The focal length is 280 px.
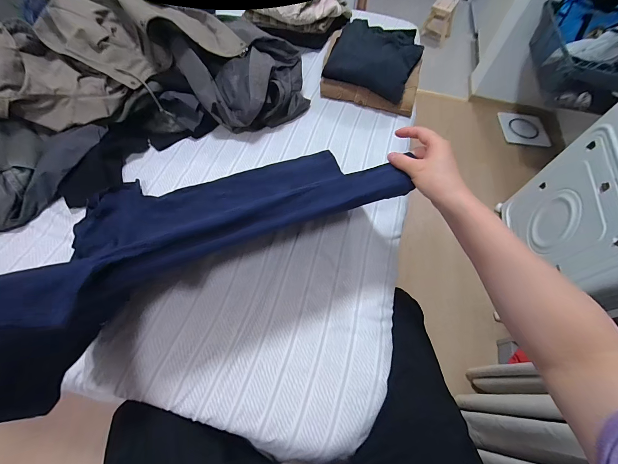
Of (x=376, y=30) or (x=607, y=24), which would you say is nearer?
(x=376, y=30)

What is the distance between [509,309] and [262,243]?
17.30 inches

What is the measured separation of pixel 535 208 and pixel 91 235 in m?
1.46

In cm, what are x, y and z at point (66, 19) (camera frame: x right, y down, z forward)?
(-53.5, -46.9, 61.9)

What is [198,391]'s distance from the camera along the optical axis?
47.6cm

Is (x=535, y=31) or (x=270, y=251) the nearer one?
(x=270, y=251)

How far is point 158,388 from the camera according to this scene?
48.1 cm

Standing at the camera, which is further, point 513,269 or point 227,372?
point 227,372

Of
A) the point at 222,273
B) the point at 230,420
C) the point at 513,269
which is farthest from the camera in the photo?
the point at 222,273

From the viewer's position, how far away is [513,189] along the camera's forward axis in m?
1.62

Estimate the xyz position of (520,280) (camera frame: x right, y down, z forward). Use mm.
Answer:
(254, 58, 337)

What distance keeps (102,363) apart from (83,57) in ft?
2.16

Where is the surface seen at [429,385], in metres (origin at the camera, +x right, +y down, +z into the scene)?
(0.217, 0.276, 0.503)

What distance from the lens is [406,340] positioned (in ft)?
1.81

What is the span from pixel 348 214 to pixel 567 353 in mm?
438

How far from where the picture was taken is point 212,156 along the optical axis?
72.7 centimetres

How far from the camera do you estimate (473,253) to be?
0.38m

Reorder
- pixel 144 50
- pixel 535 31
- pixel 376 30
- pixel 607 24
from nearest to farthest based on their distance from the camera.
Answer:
1. pixel 144 50
2. pixel 376 30
3. pixel 607 24
4. pixel 535 31

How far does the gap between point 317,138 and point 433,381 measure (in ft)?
2.07

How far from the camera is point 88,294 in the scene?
306 mm

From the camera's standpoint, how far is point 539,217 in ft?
3.58

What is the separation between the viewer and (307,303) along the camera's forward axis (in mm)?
551

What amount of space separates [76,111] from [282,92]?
1.563 feet
